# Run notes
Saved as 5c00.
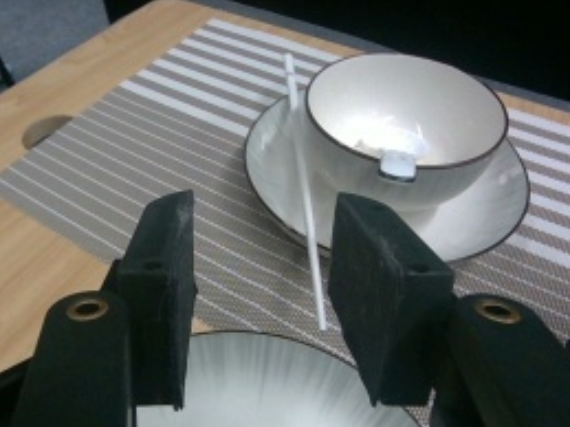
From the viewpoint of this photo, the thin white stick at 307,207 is 0.28 m away.
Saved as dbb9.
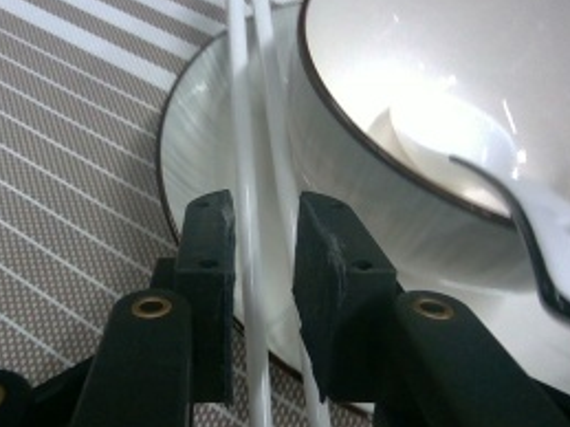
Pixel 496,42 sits 0.17 m from the camera.
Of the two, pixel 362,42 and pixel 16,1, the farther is pixel 16,1.
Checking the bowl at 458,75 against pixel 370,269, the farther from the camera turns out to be the bowl at 458,75.
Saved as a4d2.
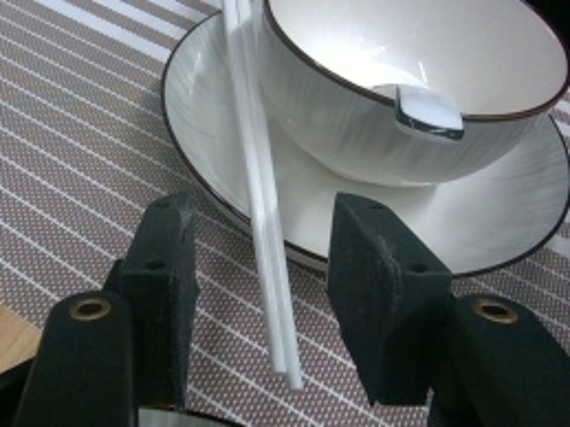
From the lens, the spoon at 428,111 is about 0.13 m away.
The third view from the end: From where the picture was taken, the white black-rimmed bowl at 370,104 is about 0.34 m away.
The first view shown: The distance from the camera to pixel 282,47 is 0.47 m.
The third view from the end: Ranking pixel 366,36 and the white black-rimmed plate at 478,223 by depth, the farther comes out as pixel 366,36.
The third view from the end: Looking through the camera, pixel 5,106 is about 0.39 m away.
